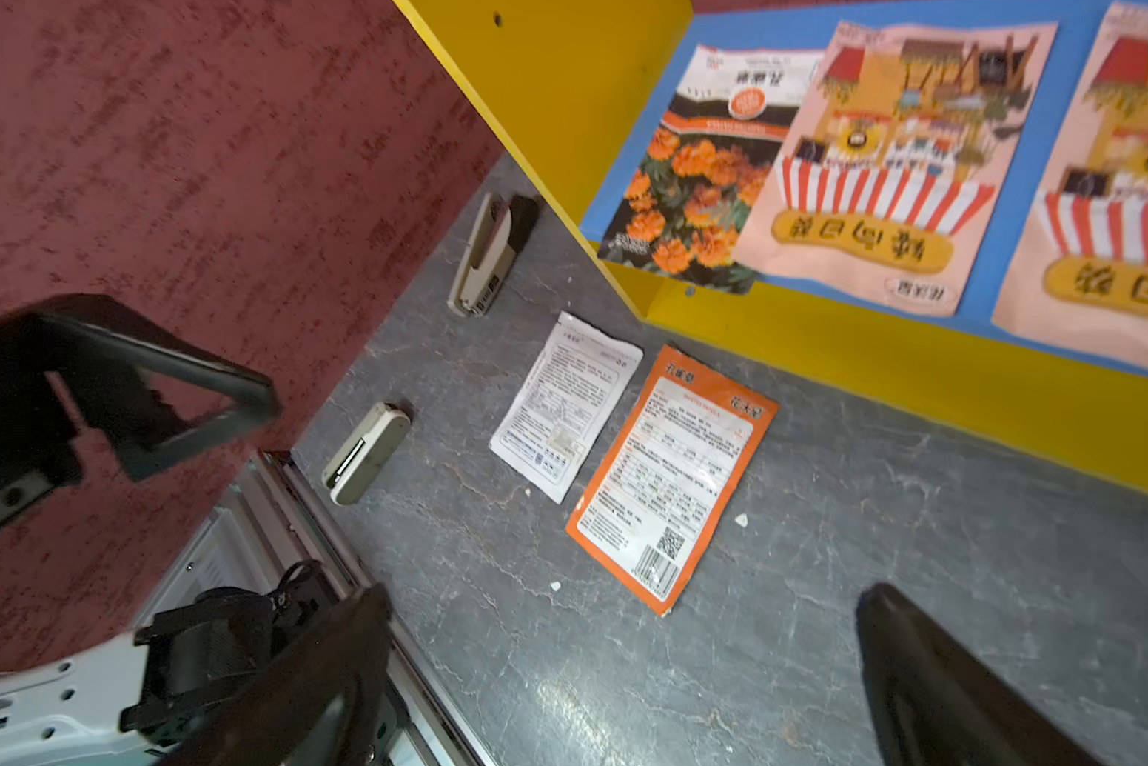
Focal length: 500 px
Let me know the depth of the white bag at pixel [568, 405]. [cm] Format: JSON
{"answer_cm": 46.7}

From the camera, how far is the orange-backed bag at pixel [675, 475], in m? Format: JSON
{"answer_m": 0.397}

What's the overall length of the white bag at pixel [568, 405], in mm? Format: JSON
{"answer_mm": 145}

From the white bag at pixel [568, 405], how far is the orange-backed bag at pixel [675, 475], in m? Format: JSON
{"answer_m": 0.123}

